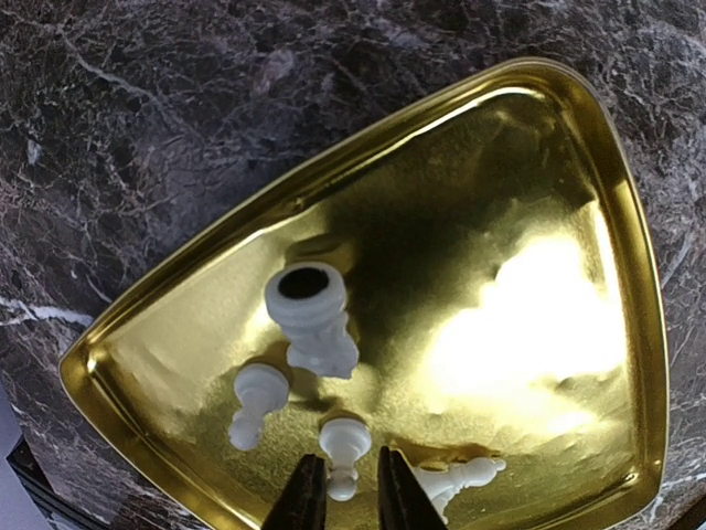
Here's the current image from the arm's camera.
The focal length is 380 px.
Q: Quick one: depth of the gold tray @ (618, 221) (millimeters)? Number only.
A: 70
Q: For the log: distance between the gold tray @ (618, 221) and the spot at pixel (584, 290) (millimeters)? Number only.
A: 20
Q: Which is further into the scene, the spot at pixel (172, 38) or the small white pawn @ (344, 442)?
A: small white pawn @ (344, 442)
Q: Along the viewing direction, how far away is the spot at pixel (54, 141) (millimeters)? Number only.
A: 86
